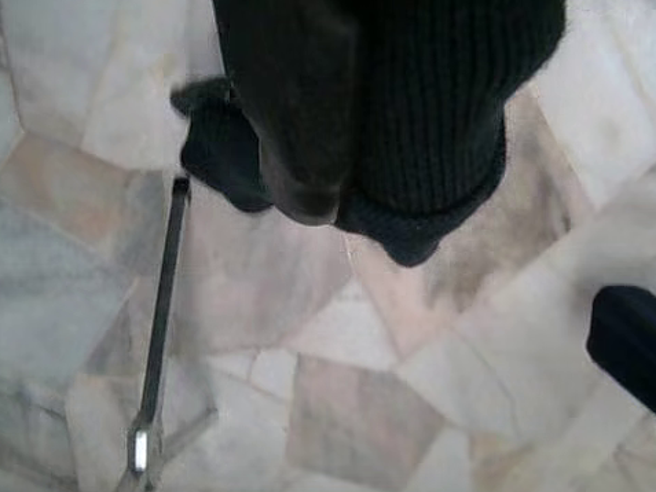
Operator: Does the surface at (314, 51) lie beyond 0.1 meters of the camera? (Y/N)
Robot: N
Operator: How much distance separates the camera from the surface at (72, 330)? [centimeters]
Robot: 85
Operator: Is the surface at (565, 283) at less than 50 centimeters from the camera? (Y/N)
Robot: N
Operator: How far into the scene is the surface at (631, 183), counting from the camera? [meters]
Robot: 0.77
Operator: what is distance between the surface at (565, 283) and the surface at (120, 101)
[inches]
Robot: 27
